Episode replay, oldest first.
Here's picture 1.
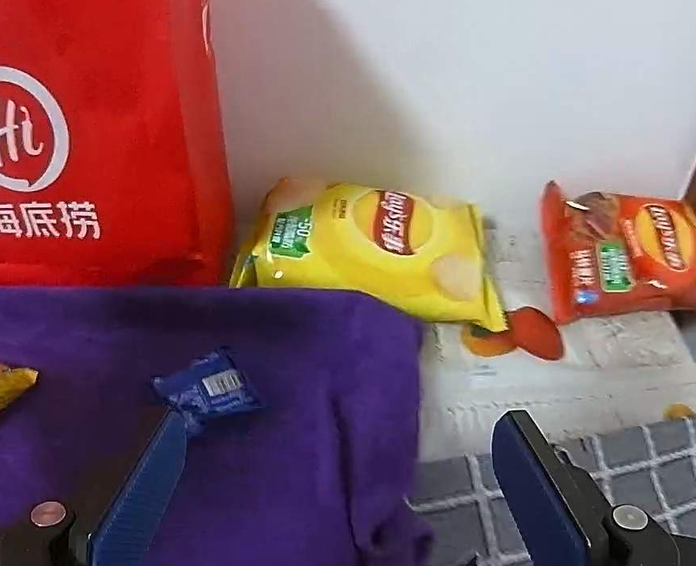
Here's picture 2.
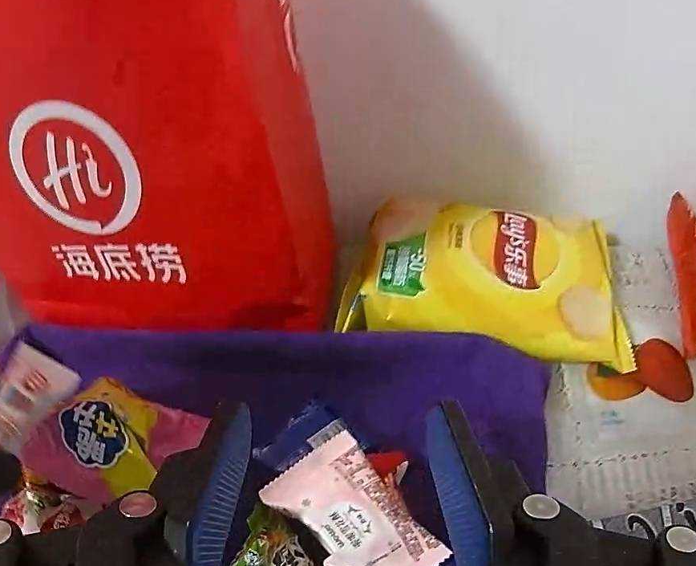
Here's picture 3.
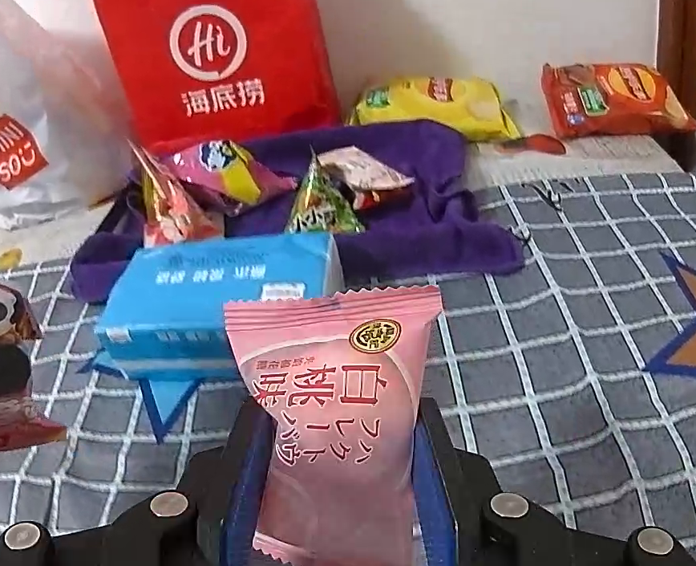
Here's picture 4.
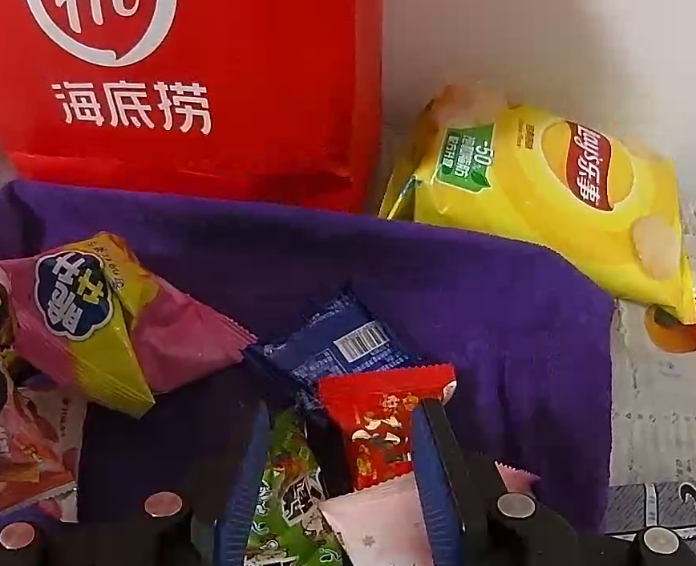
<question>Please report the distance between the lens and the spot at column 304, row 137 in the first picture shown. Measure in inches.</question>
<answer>About 14.9 inches</answer>
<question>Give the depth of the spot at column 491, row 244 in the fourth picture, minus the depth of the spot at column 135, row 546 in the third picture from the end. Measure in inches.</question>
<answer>6.5 inches</answer>
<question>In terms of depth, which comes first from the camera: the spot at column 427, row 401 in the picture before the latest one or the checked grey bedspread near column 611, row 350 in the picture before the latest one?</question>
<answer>The spot at column 427, row 401 in the picture before the latest one</answer>
